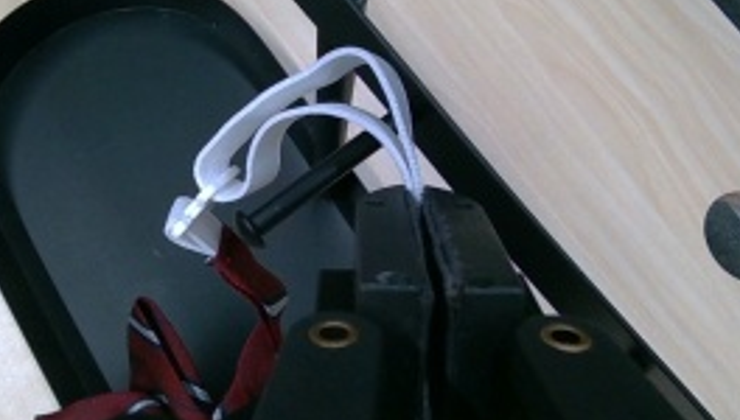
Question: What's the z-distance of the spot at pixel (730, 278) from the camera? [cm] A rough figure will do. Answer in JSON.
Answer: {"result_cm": 32}

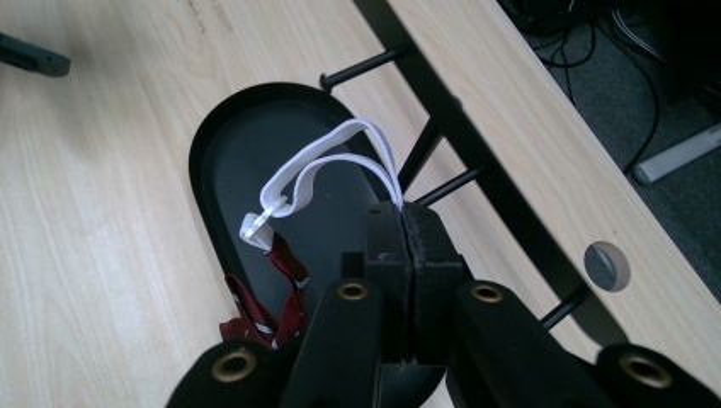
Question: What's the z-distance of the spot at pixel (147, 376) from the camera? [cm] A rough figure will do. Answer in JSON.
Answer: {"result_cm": 28}

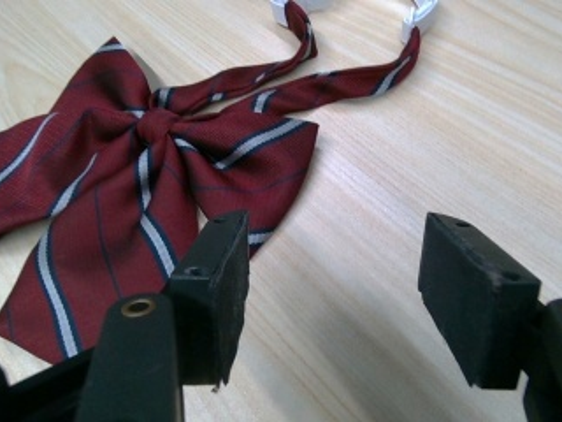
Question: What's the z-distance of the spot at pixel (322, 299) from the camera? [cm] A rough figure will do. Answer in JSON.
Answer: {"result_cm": 13}

